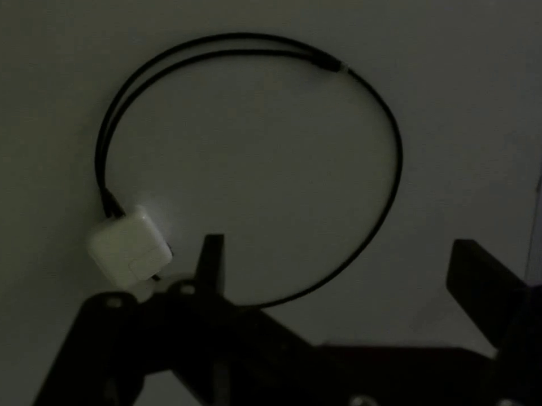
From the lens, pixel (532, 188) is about 368 millimetres away.
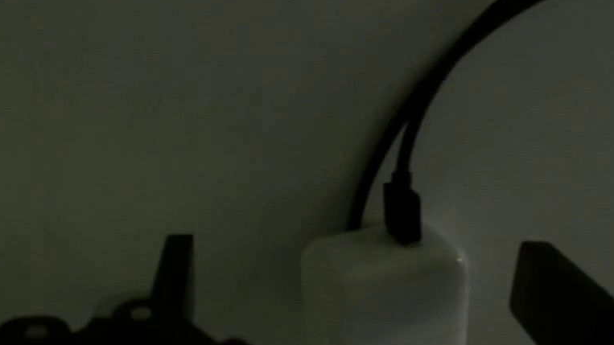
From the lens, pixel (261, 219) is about 187 millimetres away.
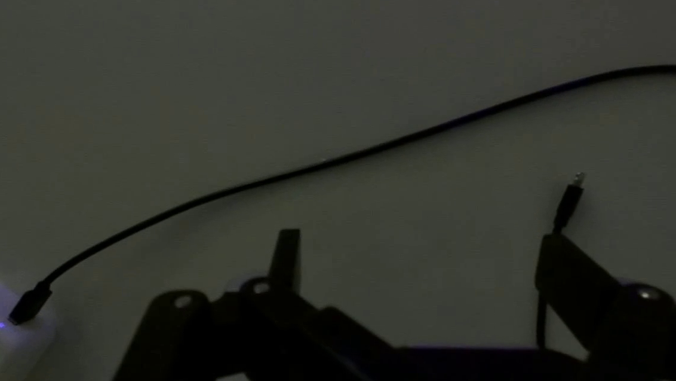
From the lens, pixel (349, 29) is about 216 millimetres away.
